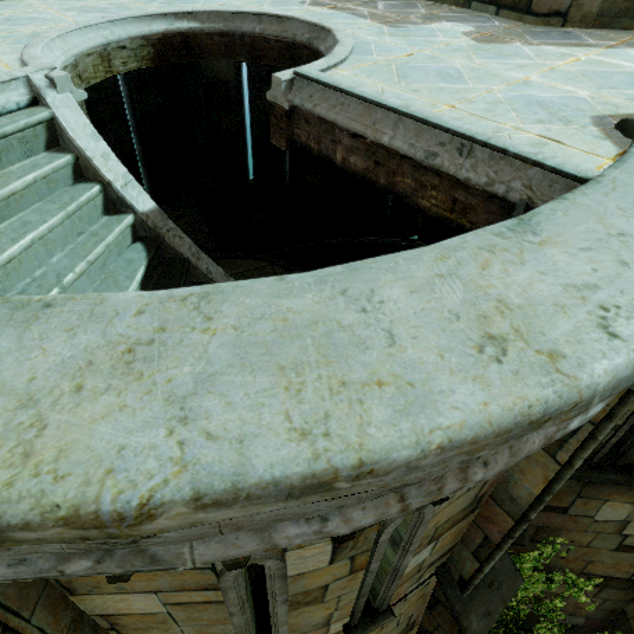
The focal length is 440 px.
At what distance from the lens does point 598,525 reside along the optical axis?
7.20 meters

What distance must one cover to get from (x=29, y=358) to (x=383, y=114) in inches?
115

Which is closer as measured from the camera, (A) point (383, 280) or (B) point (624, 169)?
(A) point (383, 280)

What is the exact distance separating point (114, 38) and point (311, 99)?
11.6ft

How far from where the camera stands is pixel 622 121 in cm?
318

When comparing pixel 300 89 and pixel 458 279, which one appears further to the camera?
pixel 300 89

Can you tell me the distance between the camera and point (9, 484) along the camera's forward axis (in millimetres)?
1144

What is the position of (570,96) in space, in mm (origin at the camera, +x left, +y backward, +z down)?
(-2161, -3736, -1894)

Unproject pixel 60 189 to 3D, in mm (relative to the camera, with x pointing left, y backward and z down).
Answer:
(2287, -3740, -1140)

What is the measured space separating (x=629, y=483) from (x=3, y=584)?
6.84 m

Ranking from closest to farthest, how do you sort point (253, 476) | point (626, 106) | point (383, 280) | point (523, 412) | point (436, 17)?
point (253, 476) < point (523, 412) < point (383, 280) < point (626, 106) < point (436, 17)

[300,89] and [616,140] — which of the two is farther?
[300,89]

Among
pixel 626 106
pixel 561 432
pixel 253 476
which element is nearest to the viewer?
pixel 253 476

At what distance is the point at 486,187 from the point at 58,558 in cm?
291

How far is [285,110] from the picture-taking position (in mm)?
3894

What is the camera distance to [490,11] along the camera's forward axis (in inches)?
242

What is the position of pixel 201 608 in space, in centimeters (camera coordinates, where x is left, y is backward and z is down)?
(80, -323, 198)

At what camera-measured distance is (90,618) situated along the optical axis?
128 inches

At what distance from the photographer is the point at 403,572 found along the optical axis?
3.92m

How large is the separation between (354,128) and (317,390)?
8.88 ft

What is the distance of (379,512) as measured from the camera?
1.87m

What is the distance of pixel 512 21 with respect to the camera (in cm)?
586

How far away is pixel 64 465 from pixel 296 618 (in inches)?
133
